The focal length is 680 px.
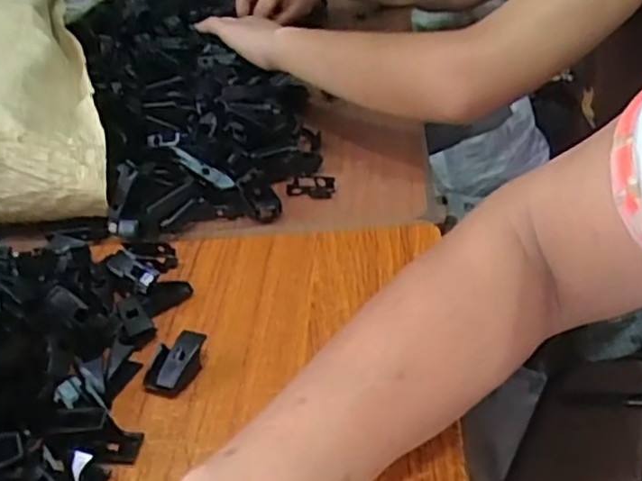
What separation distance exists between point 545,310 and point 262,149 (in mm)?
337

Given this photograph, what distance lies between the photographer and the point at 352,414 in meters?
0.29

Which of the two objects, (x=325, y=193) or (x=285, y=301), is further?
(x=325, y=193)

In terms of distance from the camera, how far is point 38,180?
0.54 m

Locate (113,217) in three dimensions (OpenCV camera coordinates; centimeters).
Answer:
(-17.3, -1.9, 55.7)

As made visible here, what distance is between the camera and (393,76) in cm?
58.6

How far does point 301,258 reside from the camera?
1.654ft

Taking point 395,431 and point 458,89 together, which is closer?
point 395,431

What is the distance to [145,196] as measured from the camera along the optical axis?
563mm

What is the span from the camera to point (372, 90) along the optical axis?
60.6 cm

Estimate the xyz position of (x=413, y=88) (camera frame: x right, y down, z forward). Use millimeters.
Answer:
(78, -129, 574)

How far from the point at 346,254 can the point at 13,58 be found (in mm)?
405

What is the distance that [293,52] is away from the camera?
670 millimetres

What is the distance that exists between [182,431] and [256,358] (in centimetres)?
6.6

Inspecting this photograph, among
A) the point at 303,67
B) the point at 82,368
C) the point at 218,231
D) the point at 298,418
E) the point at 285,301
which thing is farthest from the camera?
the point at 303,67

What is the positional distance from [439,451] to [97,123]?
40.8 cm

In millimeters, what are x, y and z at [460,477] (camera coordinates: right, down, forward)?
(70, 119, 341)

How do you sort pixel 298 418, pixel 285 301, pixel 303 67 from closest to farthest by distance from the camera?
pixel 298 418 < pixel 285 301 < pixel 303 67

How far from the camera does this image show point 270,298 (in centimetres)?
47.1

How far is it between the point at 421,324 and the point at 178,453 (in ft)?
0.52

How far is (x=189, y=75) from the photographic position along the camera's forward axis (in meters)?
0.68

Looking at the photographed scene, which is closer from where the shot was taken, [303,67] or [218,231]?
[218,231]

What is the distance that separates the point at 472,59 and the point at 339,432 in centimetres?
36.7
